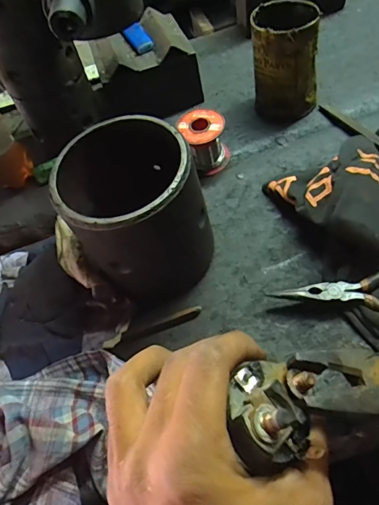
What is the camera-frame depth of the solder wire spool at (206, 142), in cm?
46.1
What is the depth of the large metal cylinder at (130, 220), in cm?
36.2
